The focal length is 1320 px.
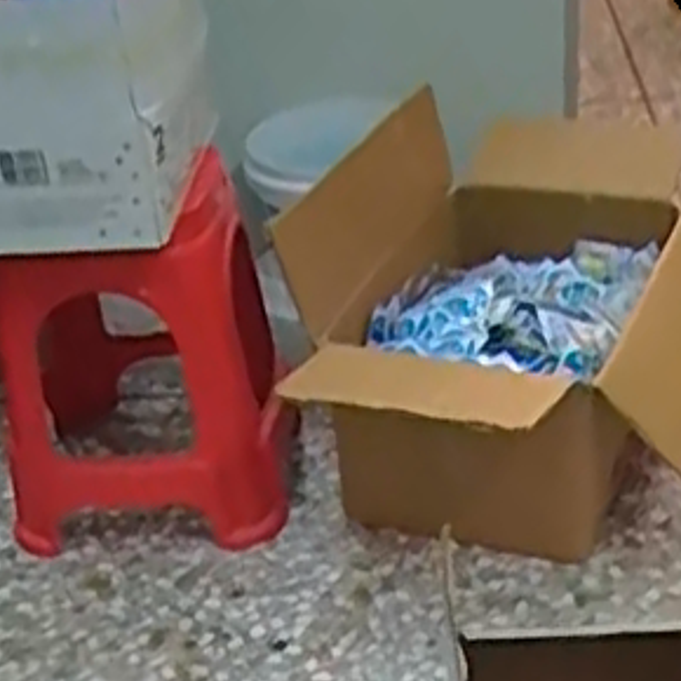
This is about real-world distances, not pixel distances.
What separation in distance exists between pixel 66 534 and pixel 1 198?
0.521 m

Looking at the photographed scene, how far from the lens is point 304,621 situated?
162.7cm

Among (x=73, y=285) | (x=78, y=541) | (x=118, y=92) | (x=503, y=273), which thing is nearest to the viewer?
(x=118, y=92)

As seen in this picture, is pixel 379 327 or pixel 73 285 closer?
pixel 73 285

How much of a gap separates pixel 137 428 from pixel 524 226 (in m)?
0.708

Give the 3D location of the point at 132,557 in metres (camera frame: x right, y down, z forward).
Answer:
(-0.280, 0.293, 1.764)

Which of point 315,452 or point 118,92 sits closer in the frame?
point 118,92

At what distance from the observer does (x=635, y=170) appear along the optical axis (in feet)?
6.438

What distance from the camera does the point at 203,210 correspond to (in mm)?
1625

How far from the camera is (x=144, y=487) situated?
1.822 metres

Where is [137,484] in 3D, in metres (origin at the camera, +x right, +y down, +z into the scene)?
(-0.282, 0.201, 1.822)

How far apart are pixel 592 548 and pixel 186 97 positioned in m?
0.762

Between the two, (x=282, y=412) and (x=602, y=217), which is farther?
(x=602, y=217)

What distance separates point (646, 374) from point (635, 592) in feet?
0.903

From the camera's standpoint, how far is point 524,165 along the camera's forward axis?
2.074 m

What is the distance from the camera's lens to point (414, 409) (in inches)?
58.73

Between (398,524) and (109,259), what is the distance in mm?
529

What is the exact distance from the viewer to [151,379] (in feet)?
6.988

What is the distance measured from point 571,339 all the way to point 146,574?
25.73 inches

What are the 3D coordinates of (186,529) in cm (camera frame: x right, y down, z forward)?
(-21.1, 26.0, 179.8)

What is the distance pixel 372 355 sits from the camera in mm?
1663

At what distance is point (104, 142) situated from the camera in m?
1.442

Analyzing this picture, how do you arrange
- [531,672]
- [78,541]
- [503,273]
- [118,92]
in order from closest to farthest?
1. [531,672]
2. [118,92]
3. [78,541]
4. [503,273]
